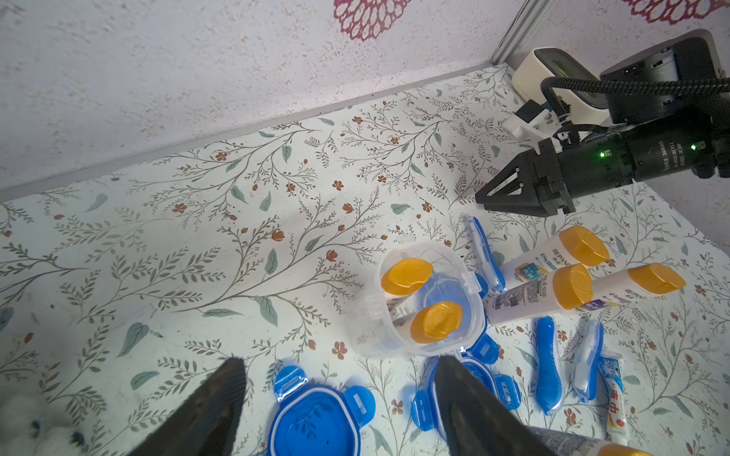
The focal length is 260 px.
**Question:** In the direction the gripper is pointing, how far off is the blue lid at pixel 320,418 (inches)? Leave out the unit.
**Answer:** 3.1

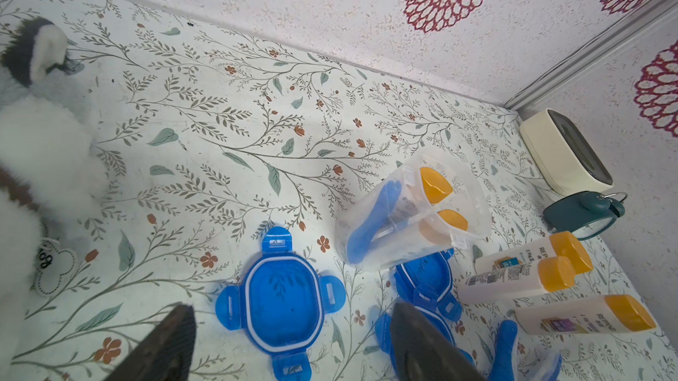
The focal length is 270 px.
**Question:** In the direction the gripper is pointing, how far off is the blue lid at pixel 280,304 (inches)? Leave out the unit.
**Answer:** 4.3

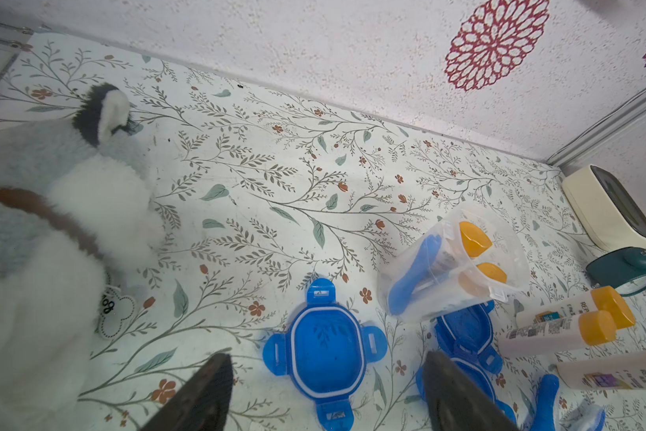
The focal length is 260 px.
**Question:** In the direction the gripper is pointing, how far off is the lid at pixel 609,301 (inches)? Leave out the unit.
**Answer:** 6.6

